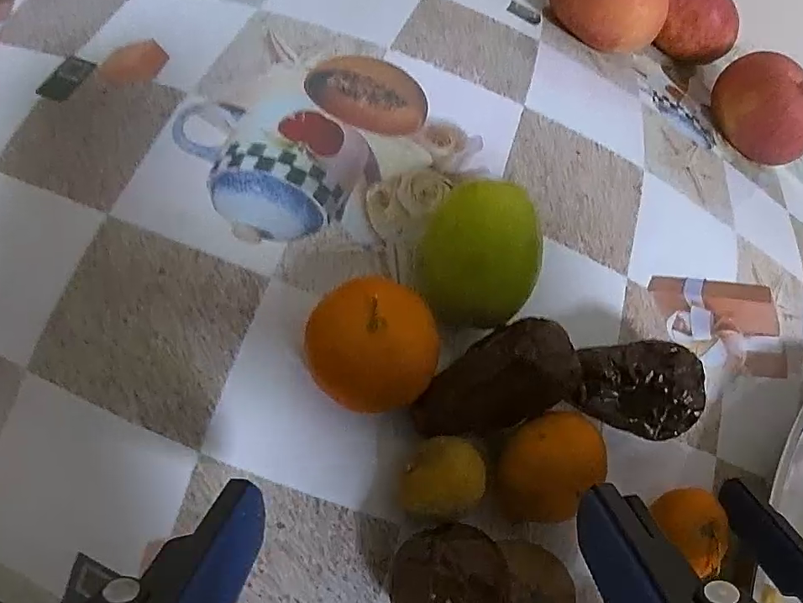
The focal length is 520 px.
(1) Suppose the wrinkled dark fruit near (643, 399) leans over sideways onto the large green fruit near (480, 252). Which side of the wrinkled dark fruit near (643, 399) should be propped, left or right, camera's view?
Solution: left
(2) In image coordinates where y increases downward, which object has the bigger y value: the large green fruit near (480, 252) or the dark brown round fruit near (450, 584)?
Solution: the dark brown round fruit
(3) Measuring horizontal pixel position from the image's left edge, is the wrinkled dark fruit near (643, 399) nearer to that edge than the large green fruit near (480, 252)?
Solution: no
